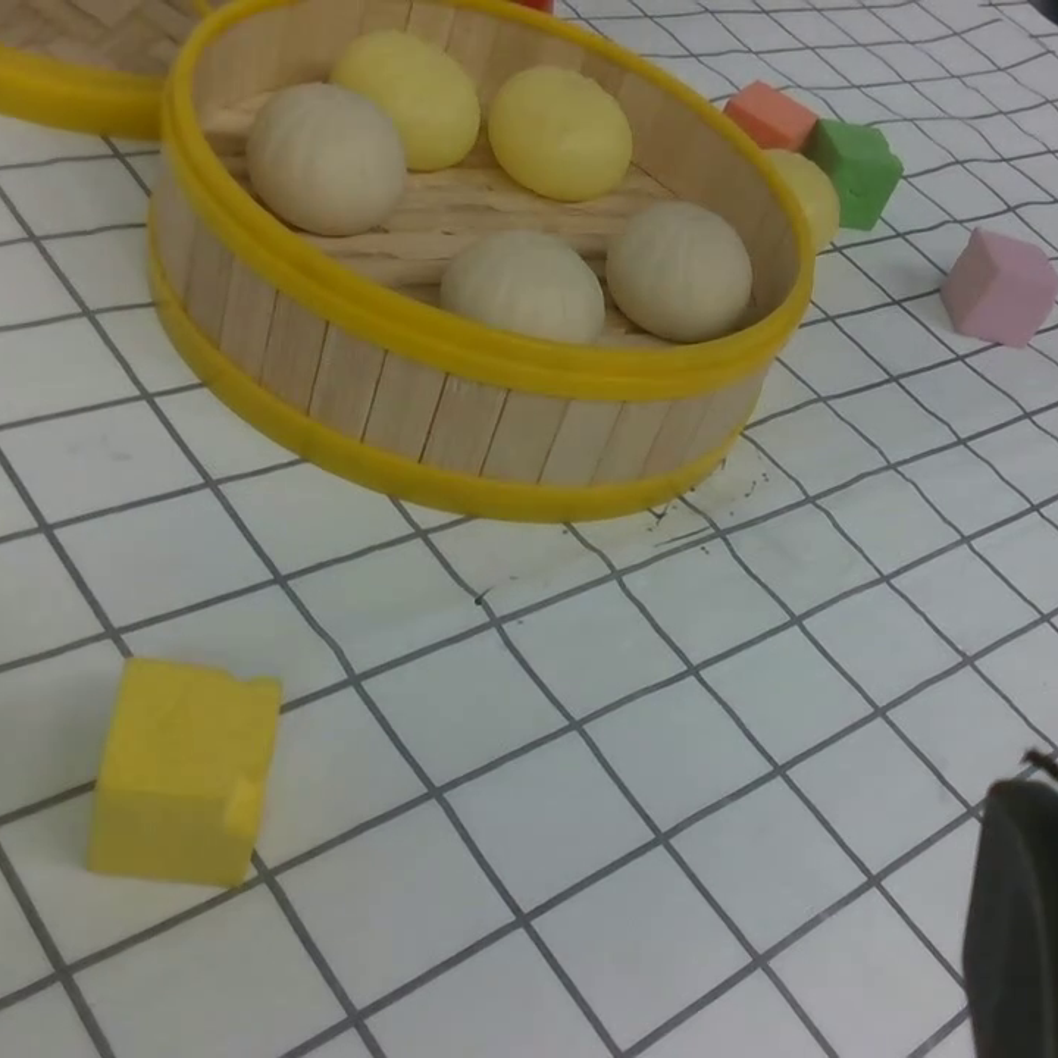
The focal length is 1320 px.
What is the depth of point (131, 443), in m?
0.383
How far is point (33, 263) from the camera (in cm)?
42.2
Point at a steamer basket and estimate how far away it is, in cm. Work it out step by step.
Position in the image: (492, 423)
Endpoints: (163, 139), (766, 369)
Span in the image = sqrt((766 - 163)^2 + (369 - 139)^2) = 645 px
True span ≈ 19.3 cm
Distance from the camera = focal length * true span / span in the image = 1320 * 19.3 / 645 = 39.5 cm
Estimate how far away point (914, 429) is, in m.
0.528
